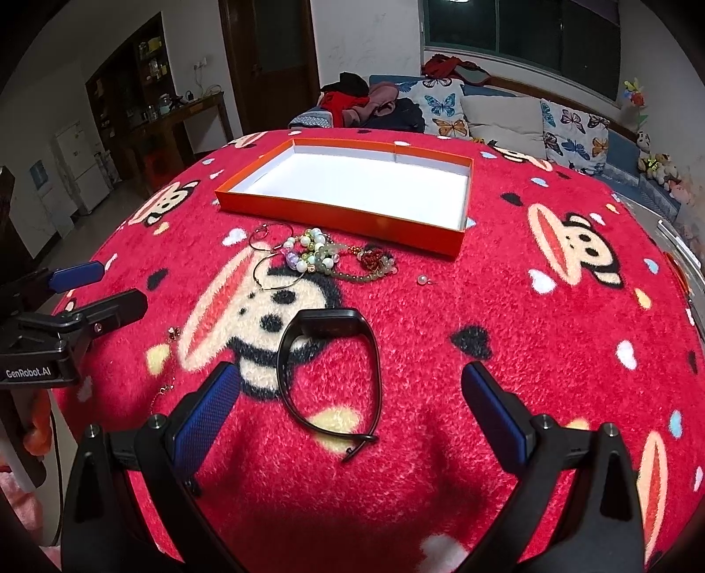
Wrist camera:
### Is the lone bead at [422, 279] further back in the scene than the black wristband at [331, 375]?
Yes.

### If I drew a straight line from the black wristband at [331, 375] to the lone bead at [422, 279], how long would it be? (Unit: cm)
Roughly 11.0 centimetres.

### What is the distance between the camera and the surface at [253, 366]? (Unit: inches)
Roughly 6.9 inches.

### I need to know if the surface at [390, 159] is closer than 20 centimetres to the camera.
No.

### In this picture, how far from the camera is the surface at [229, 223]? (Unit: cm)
Roughly 30.0 centimetres.

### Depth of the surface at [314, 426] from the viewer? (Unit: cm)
Roughly 13.7 centimetres.

